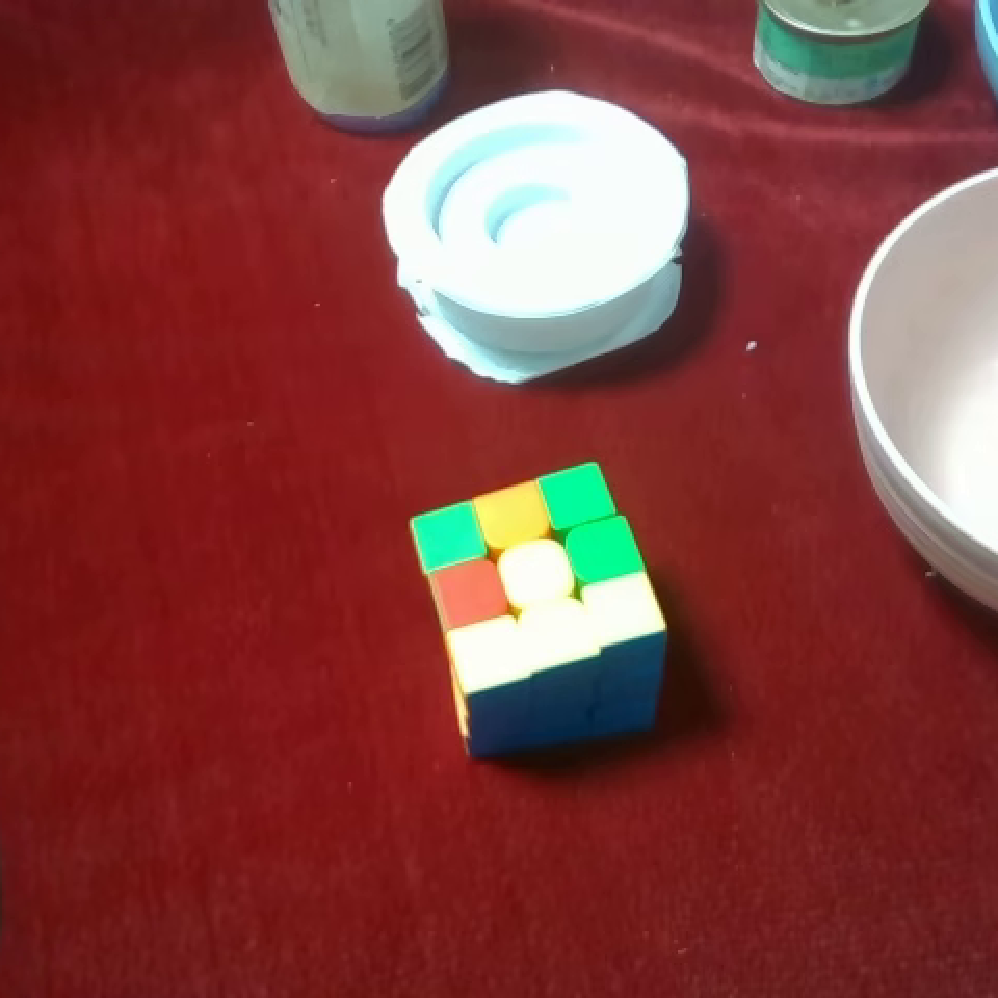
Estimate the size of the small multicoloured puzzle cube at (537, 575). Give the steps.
True size ≈ 7.3 cm
Edge pixels: (516, 488), (577, 738)
Size in the image = √((577 − 516)² + (738 − 488)²) = 257 px
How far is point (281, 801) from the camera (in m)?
0.359
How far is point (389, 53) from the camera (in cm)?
46.7
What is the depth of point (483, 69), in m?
0.511
